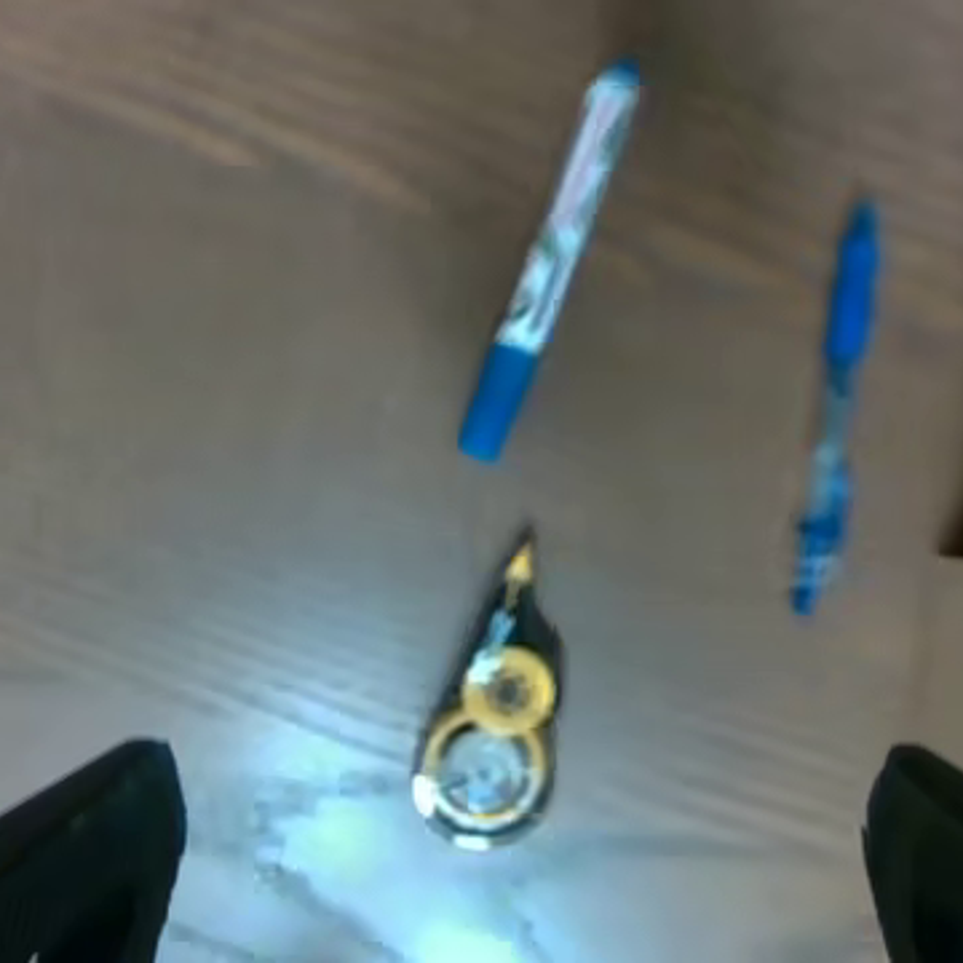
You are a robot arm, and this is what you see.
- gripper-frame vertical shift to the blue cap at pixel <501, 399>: 2.9 centimeters down
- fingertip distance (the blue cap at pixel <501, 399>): 19.9 centimeters
